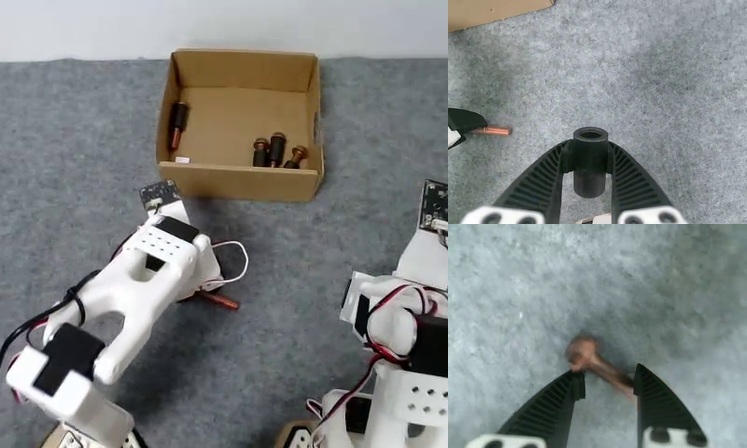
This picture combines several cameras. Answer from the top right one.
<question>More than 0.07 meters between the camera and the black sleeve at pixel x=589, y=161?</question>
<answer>Yes.</answer>
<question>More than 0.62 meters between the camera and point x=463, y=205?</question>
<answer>No.</answer>
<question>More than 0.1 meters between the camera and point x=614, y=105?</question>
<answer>Yes.</answer>
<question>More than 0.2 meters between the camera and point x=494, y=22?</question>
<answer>Yes.</answer>
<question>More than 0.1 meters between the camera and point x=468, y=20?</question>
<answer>Yes.</answer>
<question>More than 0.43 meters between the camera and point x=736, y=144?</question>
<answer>No.</answer>
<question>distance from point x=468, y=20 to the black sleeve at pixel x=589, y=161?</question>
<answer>They're about 0.242 meters apart.</answer>
